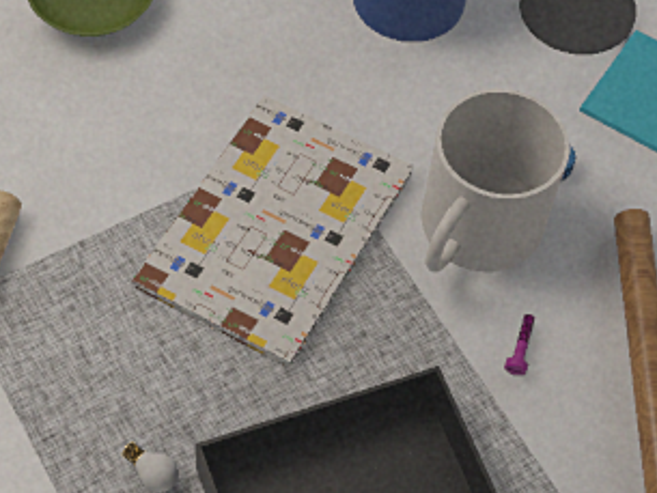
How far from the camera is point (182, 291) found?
3.275 ft

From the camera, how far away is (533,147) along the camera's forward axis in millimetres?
1027

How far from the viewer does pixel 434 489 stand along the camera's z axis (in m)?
0.94

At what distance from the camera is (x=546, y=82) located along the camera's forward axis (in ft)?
3.67

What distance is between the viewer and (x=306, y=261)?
39.97 inches

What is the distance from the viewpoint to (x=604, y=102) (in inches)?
43.46

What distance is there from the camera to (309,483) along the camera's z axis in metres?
0.94

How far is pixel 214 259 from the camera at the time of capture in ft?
3.32
